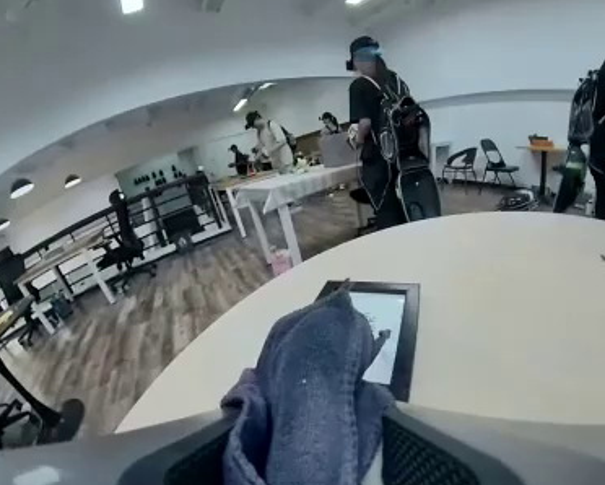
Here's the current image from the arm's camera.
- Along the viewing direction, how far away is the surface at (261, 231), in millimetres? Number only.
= 2278
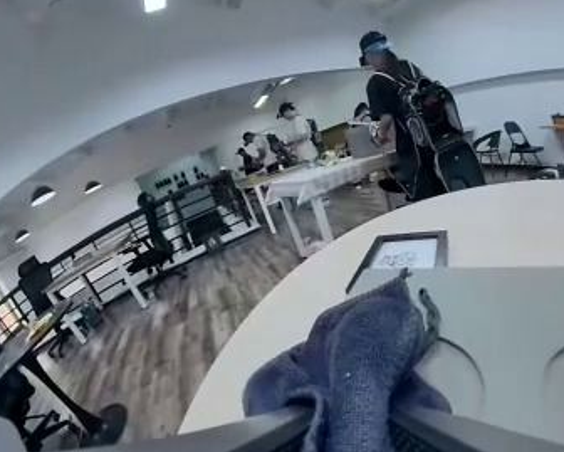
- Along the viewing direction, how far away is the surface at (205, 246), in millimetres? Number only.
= 3654
